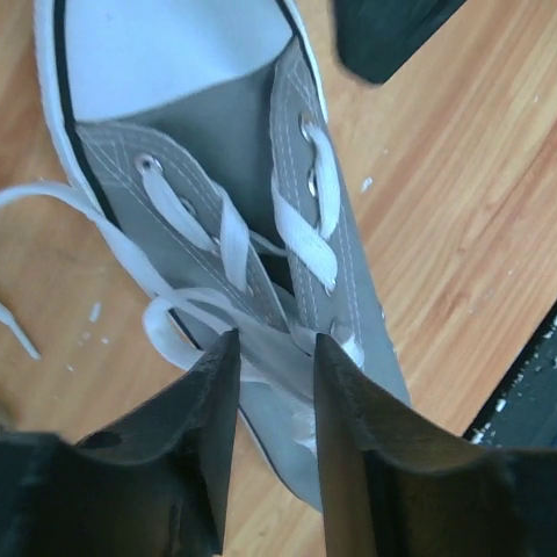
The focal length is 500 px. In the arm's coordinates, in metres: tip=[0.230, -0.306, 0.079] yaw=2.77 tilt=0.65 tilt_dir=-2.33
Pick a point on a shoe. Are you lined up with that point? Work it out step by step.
Shoe: pixel (185, 113)
Going straight down, the gripper lands at: (273, 337)
Gap right in the picture: about -0.022 m
Gap up in the picture: about 0.064 m
Picture right, in the arm's axes = (cos(yaw), sin(yaw)) = (cos(2.77), sin(2.77)) = (-0.932, 0.363)
Picture up, in the arm's axes = (-sin(yaw), cos(yaw)) = (-0.363, -0.932)
Move = gap right * picture right + gap up * picture up = -0.022 * (-0.932, 0.363) + 0.064 * (-0.363, -0.932) = (-0.003, -0.068) m
New position = tip + move = (0.230, -0.306) + (-0.003, -0.068) = (0.227, -0.374) m
Length of the move = sqrt((-0.003)^2 + (-0.068)^2) = 0.068 m
Lined up (within 0.02 m)? 0.068 >= 0.02, so no
